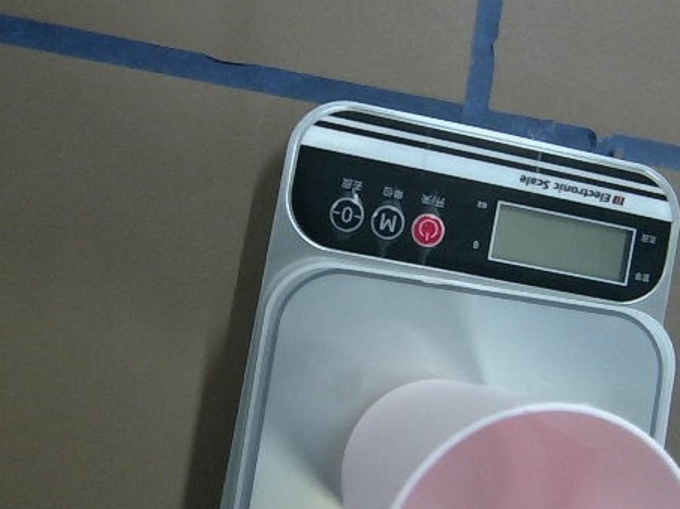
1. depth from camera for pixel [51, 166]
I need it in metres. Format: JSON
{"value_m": 0.240}
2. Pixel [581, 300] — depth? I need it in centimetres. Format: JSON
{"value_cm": 24.8}
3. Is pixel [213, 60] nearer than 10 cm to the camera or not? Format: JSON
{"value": false}
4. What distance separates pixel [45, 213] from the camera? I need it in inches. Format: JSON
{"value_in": 9.5}
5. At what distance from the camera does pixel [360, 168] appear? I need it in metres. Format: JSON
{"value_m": 0.239}
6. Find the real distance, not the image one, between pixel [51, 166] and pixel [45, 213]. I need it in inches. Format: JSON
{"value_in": 0.6}
